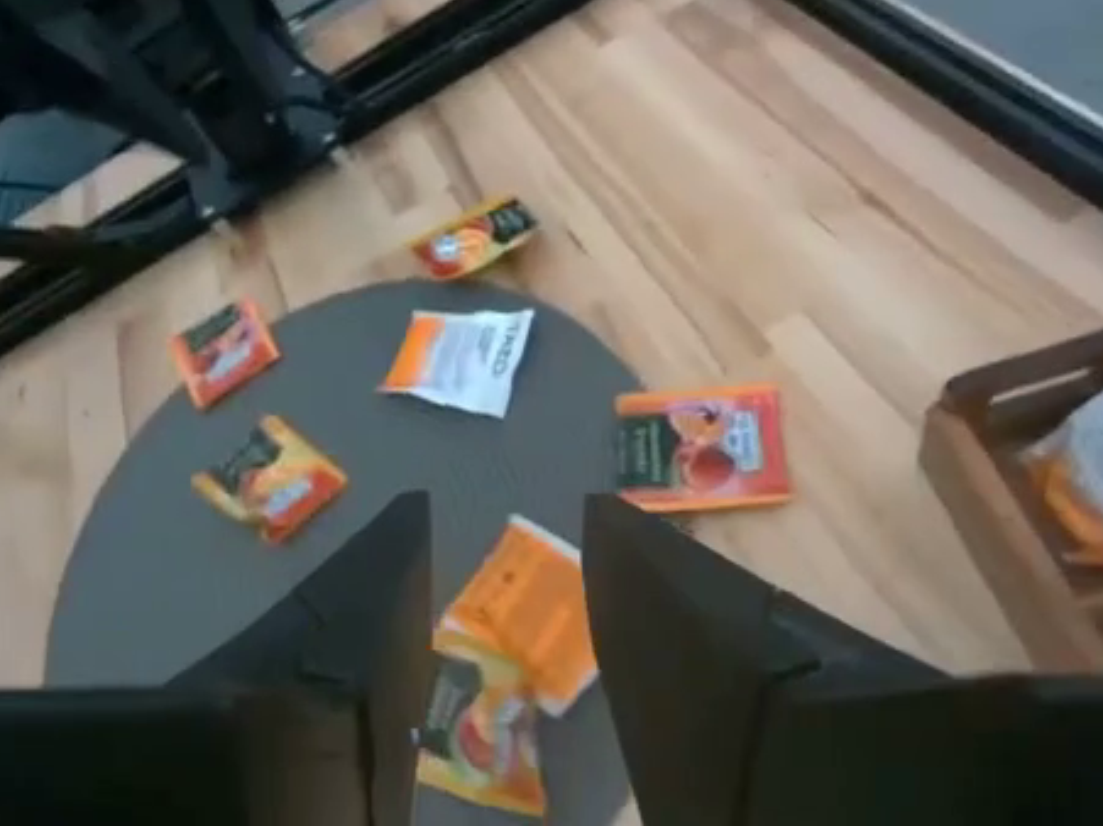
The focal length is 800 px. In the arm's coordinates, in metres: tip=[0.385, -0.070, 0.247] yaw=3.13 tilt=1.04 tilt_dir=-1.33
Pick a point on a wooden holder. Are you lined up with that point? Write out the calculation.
Wooden holder: pixel (1099, 619)
Spot straight below the gripper: (725, 805)
Offset right in the picture ≈ 0.130 m
Offset up in the picture ≈ 0.042 m
Picture right, in the arm's axes = (cos(yaw), sin(yaw)) = (cos(3.13), sin(3.13)) = (-1.000, 0.012)
Picture up, in the arm's axes = (-sin(yaw), cos(yaw)) = (-0.012, -1.000)
Move = offset right * picture right + offset up * picture up = 0.130 * (-1.000, 0.012) + 0.042 * (-0.012, -1.000) = (-0.131, -0.040) m
Goal = tip + move = (0.385, -0.070) + (-0.131, -0.040) = (0.254, -0.110) m
Distance to move = sqrt((-0.131)^2 + (-0.040)^2) = 0.137 m
Lined up (within 0.02 m)? 0.137 >= 0.02, so no
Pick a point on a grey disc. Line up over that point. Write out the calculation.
Grey disc: pixel (177, 577)
Spot straight below the gripper: (725, 805)
Offset right in the picture ≈ -0.276 m
Offset up in the picture ≈ 0.132 m
Picture right, in the arm's axes = (cos(yaw), sin(yaw)) = (cos(3.13), sin(3.13)) = (-1.000, 0.012)
Picture up, in the arm's axes = (-sin(yaw), cos(yaw)) = (-0.012, -1.000)
Move = offset right * picture right + offset up * picture up = -0.276 * (-1.000, 0.012) + 0.132 * (-0.012, -1.000) = (0.274, -0.135) m
Goal = tip + move = (0.385, -0.070) + (0.274, -0.135) = (0.659, -0.205) m
Distance to move = sqrt(0.274^2 + (-0.135)^2) = 0.305 m
Lined up to begin with (within 0.02 m)? 0.305 >= 0.02, so no
